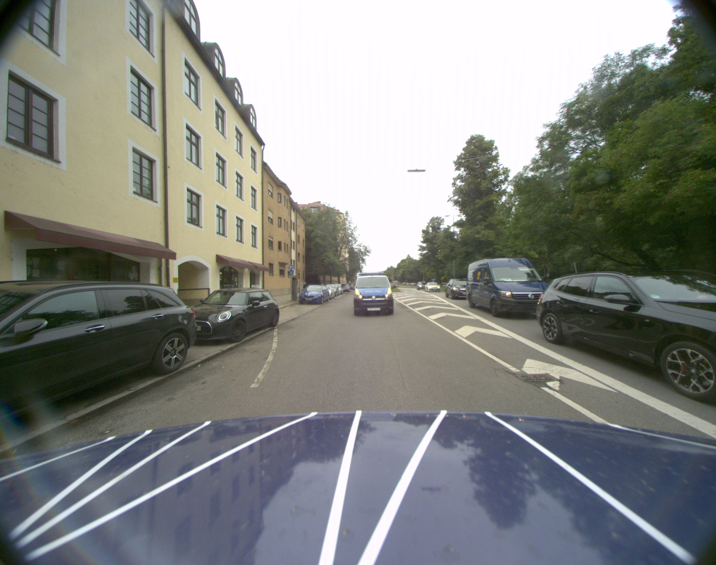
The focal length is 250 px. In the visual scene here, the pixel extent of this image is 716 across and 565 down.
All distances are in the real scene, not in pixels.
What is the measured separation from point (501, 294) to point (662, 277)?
1534 cm

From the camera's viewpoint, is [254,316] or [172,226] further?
[172,226]

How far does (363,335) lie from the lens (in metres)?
7.99

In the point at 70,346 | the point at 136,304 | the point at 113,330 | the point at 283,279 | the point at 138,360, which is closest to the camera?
the point at 70,346

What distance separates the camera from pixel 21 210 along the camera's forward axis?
6.62 m

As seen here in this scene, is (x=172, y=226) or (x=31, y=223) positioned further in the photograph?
(x=172, y=226)

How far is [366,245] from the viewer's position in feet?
176

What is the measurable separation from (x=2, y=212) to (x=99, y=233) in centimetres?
241

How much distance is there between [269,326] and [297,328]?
3.71ft

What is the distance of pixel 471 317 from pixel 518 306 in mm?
2038

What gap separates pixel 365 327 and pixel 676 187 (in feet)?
34.4

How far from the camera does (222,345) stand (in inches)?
248

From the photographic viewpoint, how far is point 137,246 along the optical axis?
9758 mm

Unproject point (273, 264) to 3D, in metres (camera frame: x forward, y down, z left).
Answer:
(27.06, -2.26, 9.20)

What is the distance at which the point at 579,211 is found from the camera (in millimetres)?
12688

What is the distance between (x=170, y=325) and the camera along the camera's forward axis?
4.58 meters

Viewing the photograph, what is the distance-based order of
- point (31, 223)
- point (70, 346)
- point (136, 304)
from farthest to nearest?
point (31, 223)
point (136, 304)
point (70, 346)

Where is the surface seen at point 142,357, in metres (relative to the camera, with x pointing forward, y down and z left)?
(3.92, 1.12, 3.37)

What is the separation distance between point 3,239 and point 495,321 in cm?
1493

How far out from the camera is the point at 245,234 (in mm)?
20083

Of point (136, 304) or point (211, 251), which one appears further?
point (211, 251)

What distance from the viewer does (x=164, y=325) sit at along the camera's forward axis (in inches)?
174

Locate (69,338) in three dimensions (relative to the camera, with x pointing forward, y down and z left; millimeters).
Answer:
(2990, 637, 3447)
